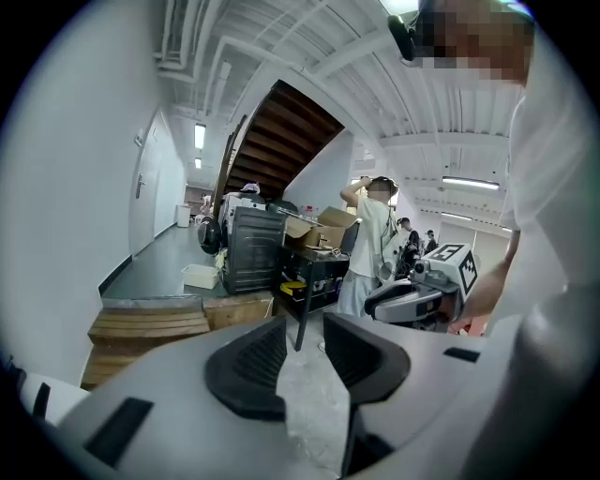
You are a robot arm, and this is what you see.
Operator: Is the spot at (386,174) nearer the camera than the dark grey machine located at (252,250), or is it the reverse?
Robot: The dark grey machine located at (252,250) is in front.
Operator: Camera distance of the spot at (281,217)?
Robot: 142.7 cm.
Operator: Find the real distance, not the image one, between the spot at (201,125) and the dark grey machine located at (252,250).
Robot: approx 271.0 cm
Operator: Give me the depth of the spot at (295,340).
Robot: Roughly 126.7 cm.
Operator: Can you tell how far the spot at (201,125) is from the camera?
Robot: The spot at (201,125) sits about 185.2 cm away.
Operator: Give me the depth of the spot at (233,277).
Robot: The camera is 125.6 cm from the spot at (233,277).
